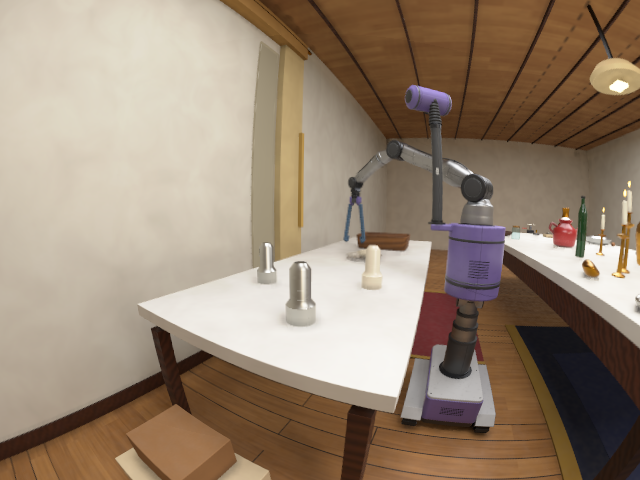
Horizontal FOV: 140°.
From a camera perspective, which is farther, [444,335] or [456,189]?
[456,189]

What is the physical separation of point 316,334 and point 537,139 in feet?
25.28

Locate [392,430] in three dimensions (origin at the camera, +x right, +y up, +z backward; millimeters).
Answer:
(374, -982, -1071)

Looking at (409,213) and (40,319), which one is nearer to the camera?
(40,319)

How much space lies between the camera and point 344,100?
13.034 ft

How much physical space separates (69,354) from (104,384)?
28.2cm

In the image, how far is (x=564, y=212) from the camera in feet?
7.16

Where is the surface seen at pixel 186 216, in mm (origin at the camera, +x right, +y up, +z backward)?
(-857, 151, -1535)

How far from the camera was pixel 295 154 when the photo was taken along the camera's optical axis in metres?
2.58

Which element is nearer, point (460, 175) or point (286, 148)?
point (460, 175)

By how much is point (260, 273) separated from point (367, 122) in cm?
506.0

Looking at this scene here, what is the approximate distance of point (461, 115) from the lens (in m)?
4.66

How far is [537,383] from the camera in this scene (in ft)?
3.77

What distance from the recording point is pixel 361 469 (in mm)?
534

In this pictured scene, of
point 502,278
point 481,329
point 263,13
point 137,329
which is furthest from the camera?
point 502,278

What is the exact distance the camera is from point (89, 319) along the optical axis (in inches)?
36.61

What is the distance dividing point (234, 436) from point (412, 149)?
1.83 meters

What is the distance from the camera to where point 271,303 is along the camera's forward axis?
1003 millimetres

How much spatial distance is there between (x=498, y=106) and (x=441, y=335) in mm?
4494

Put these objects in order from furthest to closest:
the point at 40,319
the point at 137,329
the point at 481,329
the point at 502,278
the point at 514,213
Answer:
the point at 514,213 > the point at 502,278 > the point at 481,329 > the point at 137,329 > the point at 40,319

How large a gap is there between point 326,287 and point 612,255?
8.737 feet

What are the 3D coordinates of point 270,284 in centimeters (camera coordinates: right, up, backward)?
(-24.3, -21.8, -126.1)

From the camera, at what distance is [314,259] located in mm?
1900
